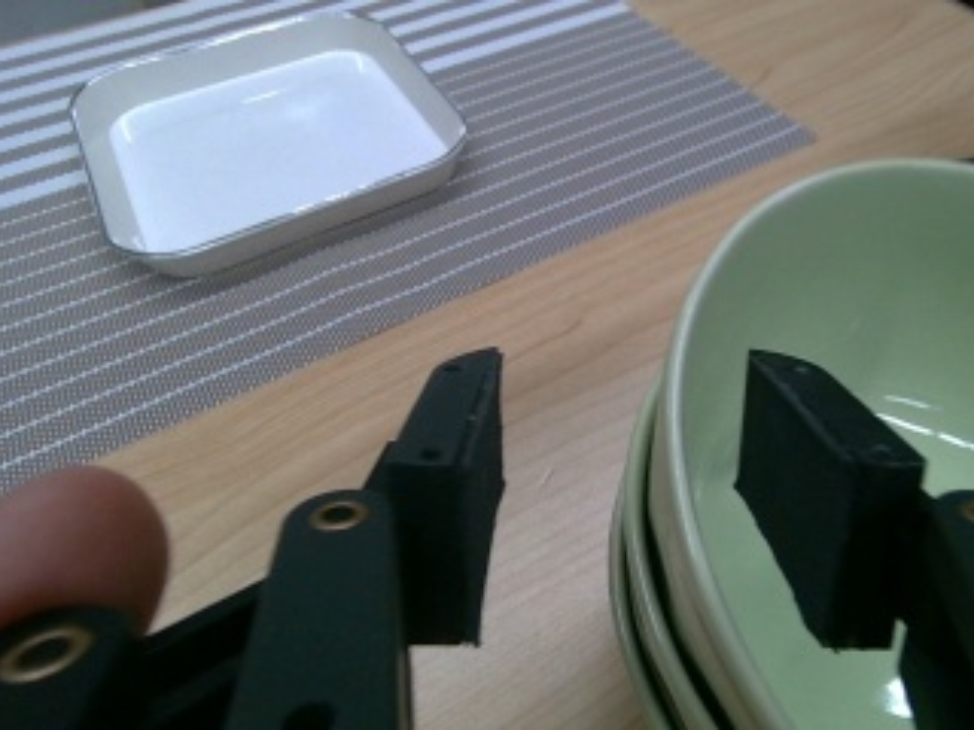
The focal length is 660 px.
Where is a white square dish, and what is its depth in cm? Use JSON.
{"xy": [260, 135], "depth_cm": 30.7}
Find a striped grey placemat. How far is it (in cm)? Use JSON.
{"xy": [80, 348], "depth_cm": 23.6}
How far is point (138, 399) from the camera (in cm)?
22.4
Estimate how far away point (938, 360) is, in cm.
16.9
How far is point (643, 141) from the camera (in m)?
0.315
